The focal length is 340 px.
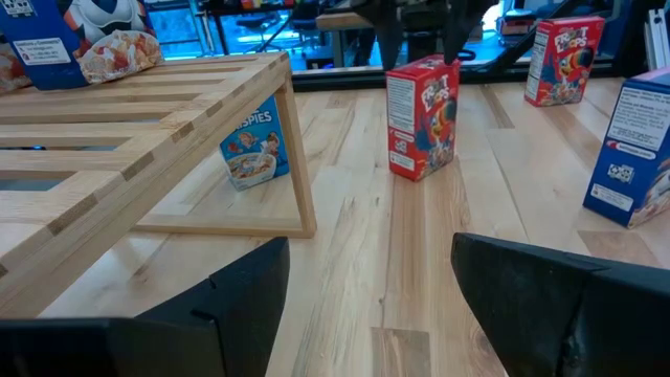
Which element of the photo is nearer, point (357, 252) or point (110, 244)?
point (110, 244)

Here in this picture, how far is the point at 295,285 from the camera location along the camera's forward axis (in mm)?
289

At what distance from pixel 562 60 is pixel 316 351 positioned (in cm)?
55.5

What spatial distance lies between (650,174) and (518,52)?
1.566 feet

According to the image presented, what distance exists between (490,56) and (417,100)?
0.476 m

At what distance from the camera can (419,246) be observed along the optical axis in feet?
1.027

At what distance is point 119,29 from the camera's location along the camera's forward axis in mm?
215

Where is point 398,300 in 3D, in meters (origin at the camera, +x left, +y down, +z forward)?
(-0.047, 0.085, 0.266)

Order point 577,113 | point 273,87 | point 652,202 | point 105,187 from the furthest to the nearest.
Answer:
point 577,113, point 652,202, point 273,87, point 105,187

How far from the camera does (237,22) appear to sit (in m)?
3.797

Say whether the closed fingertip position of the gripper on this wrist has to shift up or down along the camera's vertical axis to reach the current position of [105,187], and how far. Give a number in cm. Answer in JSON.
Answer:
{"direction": "up", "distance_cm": 2.0}

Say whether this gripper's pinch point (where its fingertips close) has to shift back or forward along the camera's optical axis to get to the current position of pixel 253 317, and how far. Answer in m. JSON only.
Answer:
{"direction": "back", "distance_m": 0.033}

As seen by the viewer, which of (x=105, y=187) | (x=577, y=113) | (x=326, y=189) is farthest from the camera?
(x=577, y=113)

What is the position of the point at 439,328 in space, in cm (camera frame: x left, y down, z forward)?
(-7.2, 9.8, 24.1)

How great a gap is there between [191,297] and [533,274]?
0.069 metres

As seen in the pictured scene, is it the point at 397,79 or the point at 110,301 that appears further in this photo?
the point at 397,79

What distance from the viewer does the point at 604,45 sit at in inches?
26.23

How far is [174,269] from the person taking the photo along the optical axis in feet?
1.056

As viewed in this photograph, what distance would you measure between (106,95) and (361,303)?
0.723 feet

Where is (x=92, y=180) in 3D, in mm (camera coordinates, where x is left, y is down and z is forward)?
(79, -3, 108)

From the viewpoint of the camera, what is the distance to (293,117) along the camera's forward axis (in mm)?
278

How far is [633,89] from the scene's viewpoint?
10.35 inches

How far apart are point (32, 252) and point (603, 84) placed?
815 millimetres

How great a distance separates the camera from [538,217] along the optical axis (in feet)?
1.082

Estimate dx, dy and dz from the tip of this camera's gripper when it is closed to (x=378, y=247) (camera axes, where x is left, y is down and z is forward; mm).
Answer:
(-28, 34, 208)

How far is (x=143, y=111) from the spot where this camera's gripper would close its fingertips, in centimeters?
13.1

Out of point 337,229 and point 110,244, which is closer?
point 110,244
